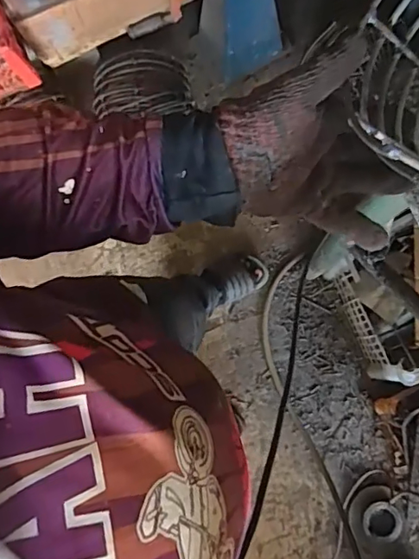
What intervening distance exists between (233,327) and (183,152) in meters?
0.974

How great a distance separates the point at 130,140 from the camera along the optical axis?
34.9cm

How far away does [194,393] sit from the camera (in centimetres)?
34.7

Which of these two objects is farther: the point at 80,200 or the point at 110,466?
the point at 80,200

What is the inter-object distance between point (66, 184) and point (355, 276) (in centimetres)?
82.4

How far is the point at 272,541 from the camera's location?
4.047 ft

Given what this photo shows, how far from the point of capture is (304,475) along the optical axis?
1239mm

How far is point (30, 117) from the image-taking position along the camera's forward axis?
1.115 feet

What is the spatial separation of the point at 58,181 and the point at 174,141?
0.259ft

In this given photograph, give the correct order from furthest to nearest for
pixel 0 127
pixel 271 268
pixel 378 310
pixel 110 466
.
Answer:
pixel 271 268
pixel 378 310
pixel 0 127
pixel 110 466

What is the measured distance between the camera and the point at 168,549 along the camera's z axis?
11.13 inches

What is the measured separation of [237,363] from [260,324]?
0.358 ft

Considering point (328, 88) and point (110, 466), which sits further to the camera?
point (328, 88)

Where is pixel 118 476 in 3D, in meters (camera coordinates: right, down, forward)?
(-0.044, 0.097, 0.275)

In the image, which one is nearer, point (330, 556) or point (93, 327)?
point (93, 327)

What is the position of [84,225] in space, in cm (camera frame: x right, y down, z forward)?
(-8.1, -3.7, 35.5)

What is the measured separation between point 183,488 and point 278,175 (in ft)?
0.692

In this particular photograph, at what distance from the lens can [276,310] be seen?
1.300m

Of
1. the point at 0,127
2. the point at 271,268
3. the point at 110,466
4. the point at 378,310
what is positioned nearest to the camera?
the point at 110,466

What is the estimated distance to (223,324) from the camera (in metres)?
1.307

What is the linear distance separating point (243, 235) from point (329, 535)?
729 mm

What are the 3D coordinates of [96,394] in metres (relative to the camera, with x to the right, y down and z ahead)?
(-0.057, 0.058, 0.281)

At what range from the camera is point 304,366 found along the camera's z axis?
1.272 metres
